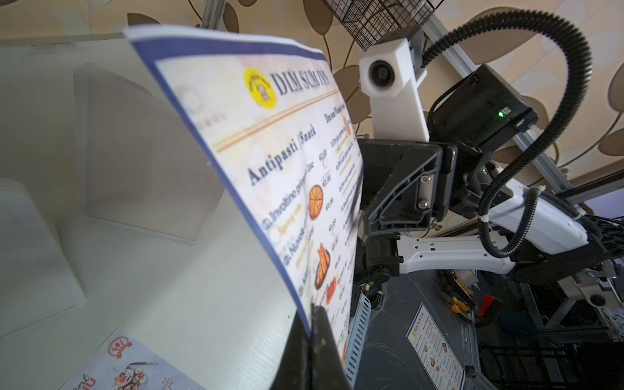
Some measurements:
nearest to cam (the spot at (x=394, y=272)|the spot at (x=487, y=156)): the spot at (x=487, y=156)
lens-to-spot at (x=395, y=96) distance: 182 mm
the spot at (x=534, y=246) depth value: 378 mm
